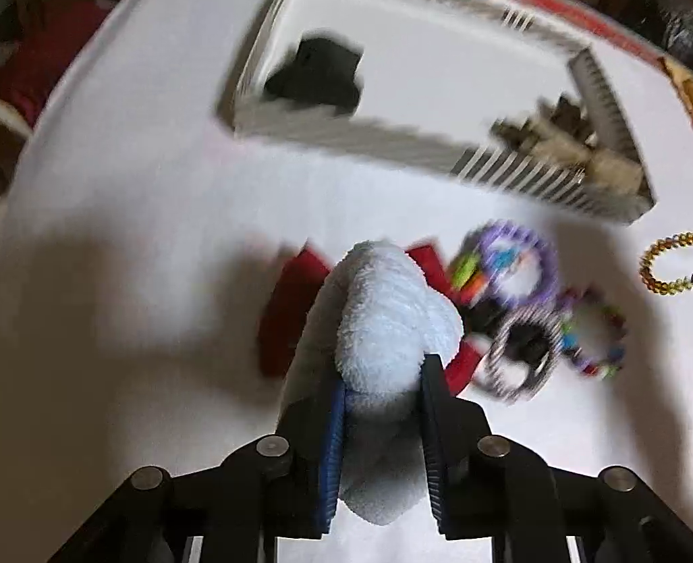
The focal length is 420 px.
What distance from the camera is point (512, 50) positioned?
36.0cm

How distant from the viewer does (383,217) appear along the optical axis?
24.9cm

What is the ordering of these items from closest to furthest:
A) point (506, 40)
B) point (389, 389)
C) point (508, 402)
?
point (389, 389)
point (508, 402)
point (506, 40)

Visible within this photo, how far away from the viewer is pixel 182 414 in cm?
18.5

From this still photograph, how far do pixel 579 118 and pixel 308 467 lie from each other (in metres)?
0.35

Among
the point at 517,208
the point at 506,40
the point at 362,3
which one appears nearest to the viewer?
the point at 517,208

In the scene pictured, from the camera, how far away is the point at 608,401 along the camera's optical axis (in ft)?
0.76

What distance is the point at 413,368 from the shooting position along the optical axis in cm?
10.9

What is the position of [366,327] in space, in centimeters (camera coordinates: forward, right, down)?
(10.9, 0.5, 1.2)

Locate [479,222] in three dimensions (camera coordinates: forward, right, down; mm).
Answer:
(264, 88, -39)

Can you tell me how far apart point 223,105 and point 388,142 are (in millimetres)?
118

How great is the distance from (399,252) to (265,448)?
0.243 feet

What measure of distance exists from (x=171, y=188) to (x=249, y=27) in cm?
17.4

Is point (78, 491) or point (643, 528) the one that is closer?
point (643, 528)

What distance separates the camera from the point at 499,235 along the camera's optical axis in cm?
25.8

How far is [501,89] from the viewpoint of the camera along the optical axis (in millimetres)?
326

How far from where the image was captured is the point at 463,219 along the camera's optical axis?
0.857 feet

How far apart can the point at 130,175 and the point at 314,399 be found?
0.20 metres

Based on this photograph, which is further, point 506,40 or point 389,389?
point 506,40

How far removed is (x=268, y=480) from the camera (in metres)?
0.07

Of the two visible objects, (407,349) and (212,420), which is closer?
(407,349)

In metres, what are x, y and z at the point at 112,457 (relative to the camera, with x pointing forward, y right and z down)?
(0.169, -0.118, 0.087)

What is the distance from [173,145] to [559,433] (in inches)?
11.83
